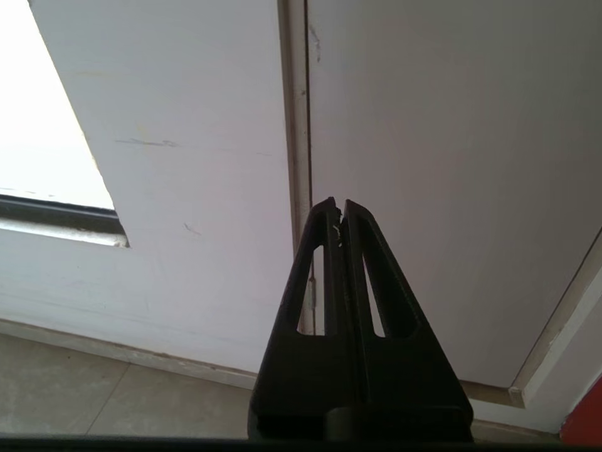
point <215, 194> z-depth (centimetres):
77.5
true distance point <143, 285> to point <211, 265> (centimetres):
23.2
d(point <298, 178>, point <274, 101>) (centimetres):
16.0
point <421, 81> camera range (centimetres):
58.3
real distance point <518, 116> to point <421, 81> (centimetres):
14.6
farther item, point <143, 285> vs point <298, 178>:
point <143, 285>
